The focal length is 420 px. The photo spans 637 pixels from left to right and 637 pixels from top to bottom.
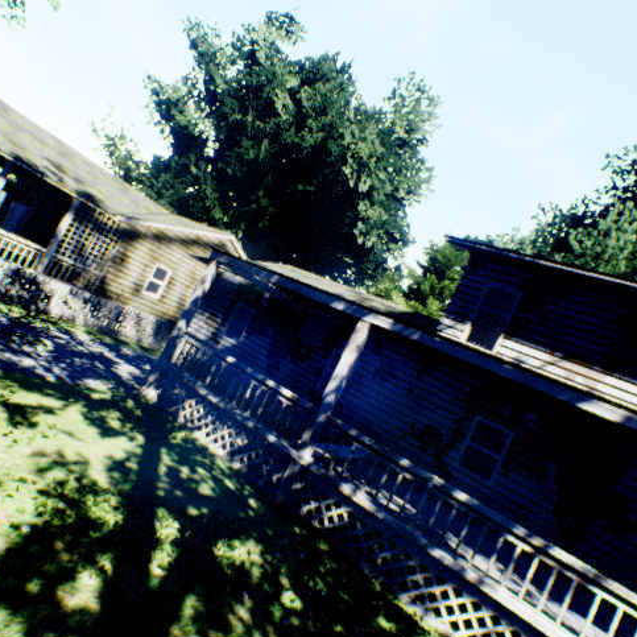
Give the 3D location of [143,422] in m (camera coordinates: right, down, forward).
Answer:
(-3.96, 2.33, 9.34)

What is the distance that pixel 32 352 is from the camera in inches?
401

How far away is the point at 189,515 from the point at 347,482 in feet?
10.5

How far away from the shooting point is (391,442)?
13038 millimetres

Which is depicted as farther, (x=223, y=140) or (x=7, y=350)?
(x=223, y=140)

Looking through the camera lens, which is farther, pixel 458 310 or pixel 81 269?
pixel 81 269

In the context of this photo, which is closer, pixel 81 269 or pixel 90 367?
pixel 90 367

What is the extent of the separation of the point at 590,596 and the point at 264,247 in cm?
5088

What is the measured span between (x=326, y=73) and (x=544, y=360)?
45475 mm

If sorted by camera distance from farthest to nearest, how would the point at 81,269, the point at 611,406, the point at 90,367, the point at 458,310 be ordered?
the point at 81,269, the point at 458,310, the point at 90,367, the point at 611,406

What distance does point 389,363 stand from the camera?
13.8m

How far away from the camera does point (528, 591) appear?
767cm

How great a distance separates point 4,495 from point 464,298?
12.1 metres

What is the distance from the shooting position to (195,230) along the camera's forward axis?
20262mm

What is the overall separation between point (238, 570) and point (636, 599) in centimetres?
551

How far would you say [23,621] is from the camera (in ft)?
11.4

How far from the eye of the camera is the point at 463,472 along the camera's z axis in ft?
39.1

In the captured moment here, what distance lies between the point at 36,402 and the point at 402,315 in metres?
13.0

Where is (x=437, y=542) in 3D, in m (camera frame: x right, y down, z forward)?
(2.02, 3.83, 7.35)

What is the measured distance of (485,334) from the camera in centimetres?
1308

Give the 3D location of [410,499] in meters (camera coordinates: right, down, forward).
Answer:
(2.17, 4.28, 10.16)

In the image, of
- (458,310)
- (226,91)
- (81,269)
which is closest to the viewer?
(458,310)

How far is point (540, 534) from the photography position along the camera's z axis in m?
10.8
